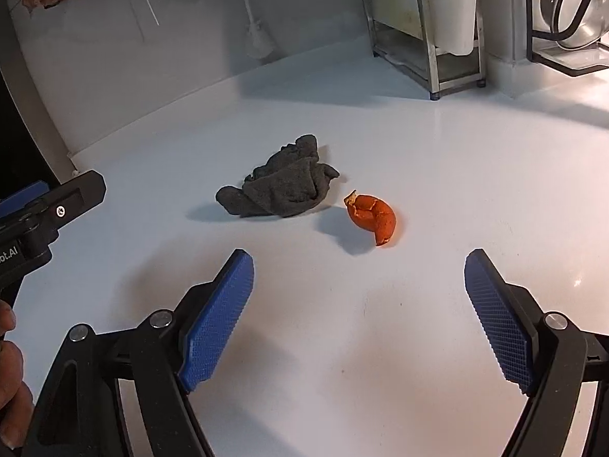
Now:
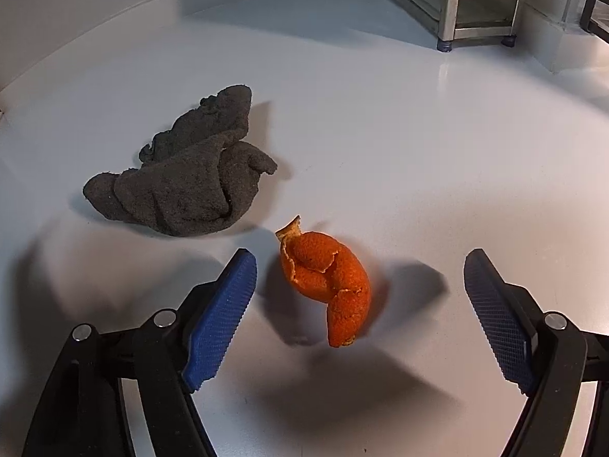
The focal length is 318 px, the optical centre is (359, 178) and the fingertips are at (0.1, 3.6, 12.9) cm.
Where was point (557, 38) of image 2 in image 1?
[509, 73]
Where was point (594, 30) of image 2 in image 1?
[537, 59]
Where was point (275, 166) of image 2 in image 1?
[338, 174]
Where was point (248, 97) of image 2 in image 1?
[315, 141]
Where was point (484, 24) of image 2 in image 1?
[461, 75]
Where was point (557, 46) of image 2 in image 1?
[511, 78]
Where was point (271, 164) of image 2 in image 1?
[336, 172]
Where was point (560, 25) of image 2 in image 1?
[510, 62]
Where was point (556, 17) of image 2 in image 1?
[508, 57]
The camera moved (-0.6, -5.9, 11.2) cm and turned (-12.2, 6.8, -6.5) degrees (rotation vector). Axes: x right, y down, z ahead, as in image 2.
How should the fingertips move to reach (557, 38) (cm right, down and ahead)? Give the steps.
Match in image 1: (509, 73)
Lens distortion: too large to triangulate
Depth by eye ≈ 20.5 cm
Right of the camera ≈ 16.2 cm
Down from the camera ≈ -11.5 cm
Offset = (right, down, depth) - fingertips = (16.2, -11.5, 20.5) - (0.1, 3.6, 12.9) = (16.1, -15.1, 7.6) cm
Would closing now pinch that exact spot? no
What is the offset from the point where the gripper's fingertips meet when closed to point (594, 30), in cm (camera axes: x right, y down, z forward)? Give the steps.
Match in image 1: (537, 59)
Lens distortion: too large to triangulate
Depth by eye ≈ 18.9 cm
Right of the camera ≈ 19.6 cm
Down from the camera ≈ -12.4 cm
Offset = (right, down, depth) - fingertips = (19.6, -12.4, 18.9) - (0.1, 3.6, 12.9) = (19.5, -16.0, 6.0) cm
Would closing now pinch that exact spot? no
